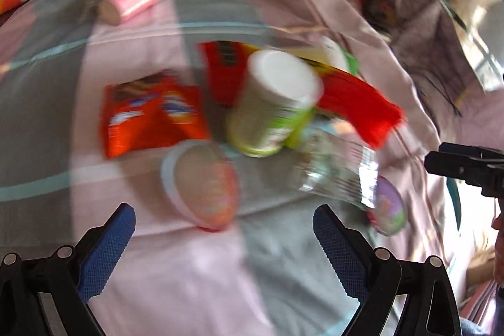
- Which sits further from the lens, the green cup @ 272,106 or the orange wrapper @ 150,117?
= orange wrapper
- narrower than 0.07 meters, the shallow tub @ 202,185? Answer yes or no.
= Yes.
- What's the distance from my viewpoint to the shallow tub @ 202,185 in metres? A rough figure will do. Leave out the unit.
= 0.16
